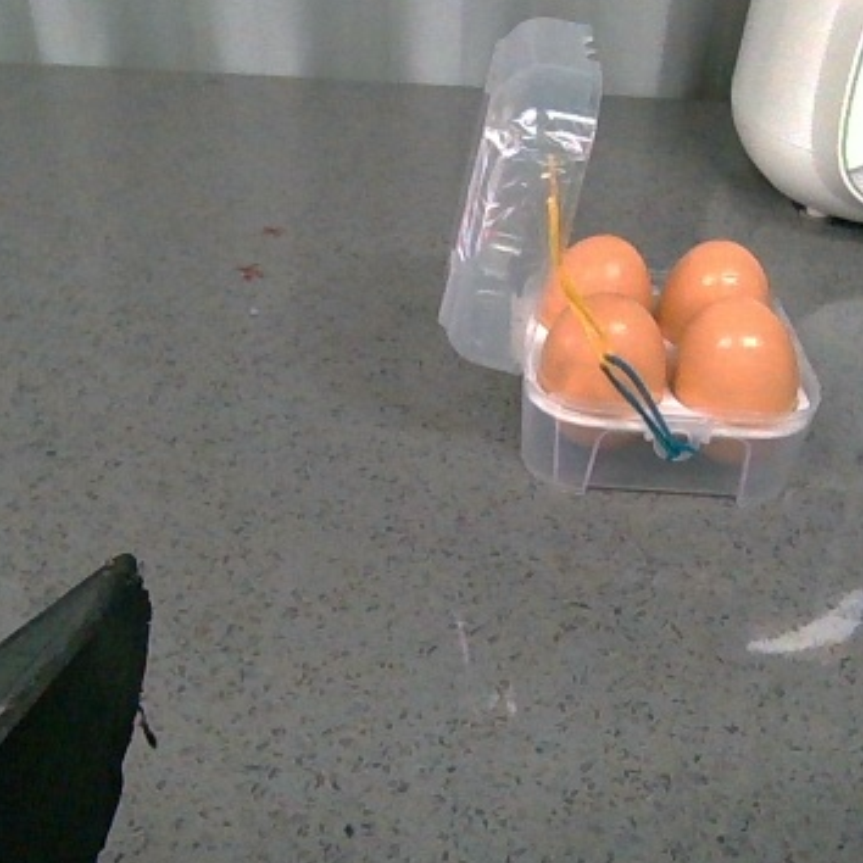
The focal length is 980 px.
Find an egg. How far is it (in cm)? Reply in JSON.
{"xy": [737, 366], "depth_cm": 31.1}
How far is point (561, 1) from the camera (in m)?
0.73
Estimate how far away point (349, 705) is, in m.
0.25
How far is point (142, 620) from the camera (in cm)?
10.1
